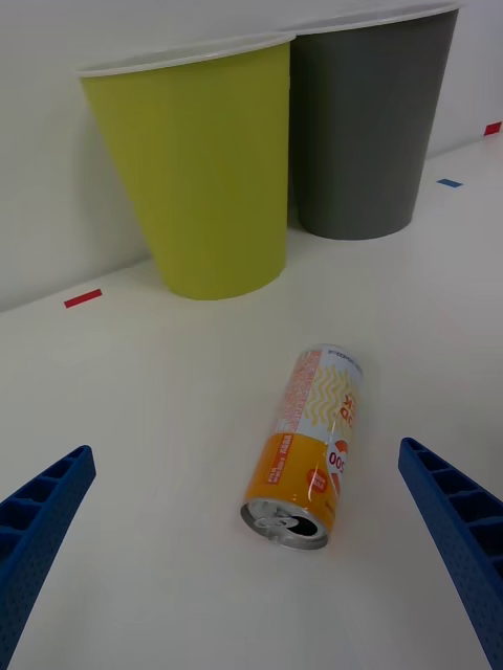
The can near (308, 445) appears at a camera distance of 24.2 cm.
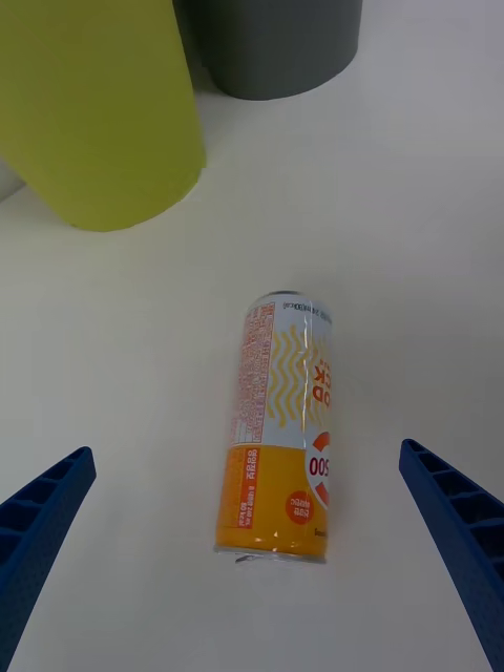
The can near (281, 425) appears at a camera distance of 19.6 cm.
